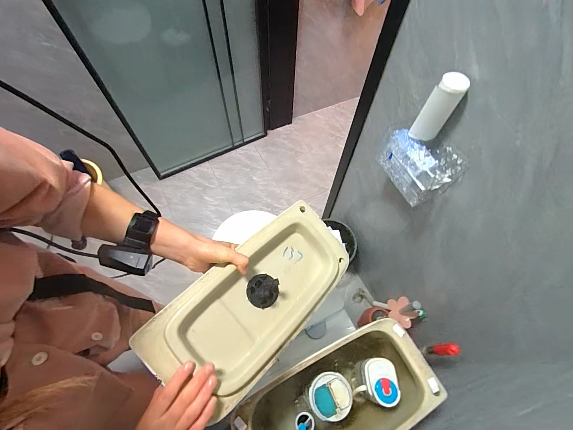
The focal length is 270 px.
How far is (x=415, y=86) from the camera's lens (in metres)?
0.631

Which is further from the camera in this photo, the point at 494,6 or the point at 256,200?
the point at 256,200

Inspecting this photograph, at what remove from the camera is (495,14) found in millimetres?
438

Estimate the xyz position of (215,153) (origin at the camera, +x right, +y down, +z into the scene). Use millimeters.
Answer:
(-452, -396, 1709)

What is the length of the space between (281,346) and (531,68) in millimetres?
598

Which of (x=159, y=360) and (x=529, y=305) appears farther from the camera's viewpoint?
(x=529, y=305)

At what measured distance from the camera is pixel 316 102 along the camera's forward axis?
1819 mm

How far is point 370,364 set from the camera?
547mm

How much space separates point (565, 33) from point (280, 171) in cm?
140.8

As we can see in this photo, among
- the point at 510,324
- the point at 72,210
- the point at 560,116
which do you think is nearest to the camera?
the point at 72,210

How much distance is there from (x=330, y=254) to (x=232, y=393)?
29.2cm

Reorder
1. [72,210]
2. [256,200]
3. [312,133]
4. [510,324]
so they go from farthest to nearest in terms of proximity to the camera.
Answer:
[312,133] → [256,200] → [510,324] → [72,210]

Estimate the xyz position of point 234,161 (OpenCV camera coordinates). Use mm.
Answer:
(-333, -349, 1717)

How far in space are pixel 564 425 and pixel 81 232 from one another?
78.0 cm

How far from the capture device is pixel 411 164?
1.979 ft

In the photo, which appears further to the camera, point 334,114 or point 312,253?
point 334,114

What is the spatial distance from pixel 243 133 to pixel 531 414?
1.728 metres

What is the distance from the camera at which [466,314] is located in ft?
2.547

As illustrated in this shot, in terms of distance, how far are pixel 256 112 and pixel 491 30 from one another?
143.4cm

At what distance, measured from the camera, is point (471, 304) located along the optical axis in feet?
2.440

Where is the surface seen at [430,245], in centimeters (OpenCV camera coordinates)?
(42.7, 8.8, 79.3)

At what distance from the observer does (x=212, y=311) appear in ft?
1.503

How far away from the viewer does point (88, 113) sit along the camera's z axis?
1205 millimetres
